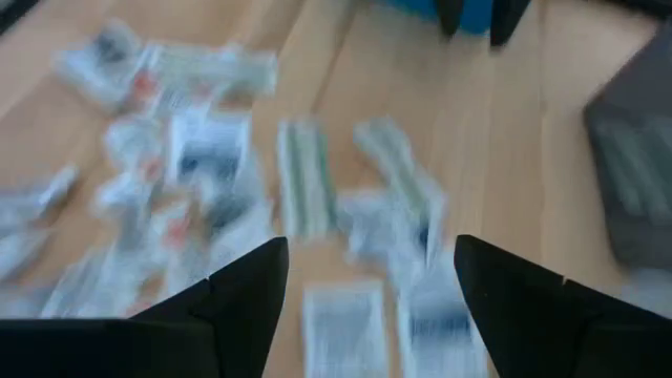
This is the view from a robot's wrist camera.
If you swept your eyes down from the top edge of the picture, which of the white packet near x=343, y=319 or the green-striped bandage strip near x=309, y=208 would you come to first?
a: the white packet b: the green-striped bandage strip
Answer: b
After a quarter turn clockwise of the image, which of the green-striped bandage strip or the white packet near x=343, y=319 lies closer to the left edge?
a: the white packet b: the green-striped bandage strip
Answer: a
